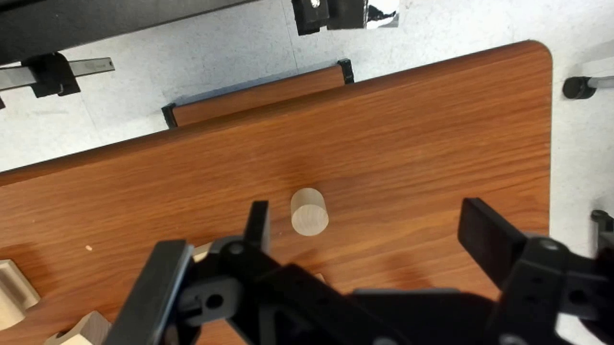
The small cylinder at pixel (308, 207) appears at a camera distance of 10.7in.
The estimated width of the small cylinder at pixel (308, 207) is 1.1in.
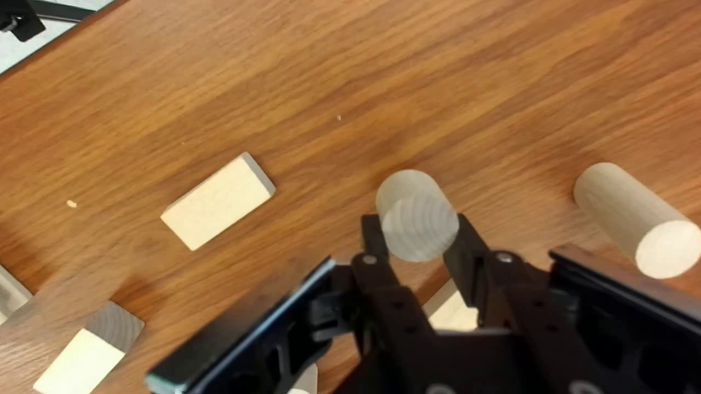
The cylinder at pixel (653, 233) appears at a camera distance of 7.3in.
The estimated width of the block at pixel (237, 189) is 1.1in.
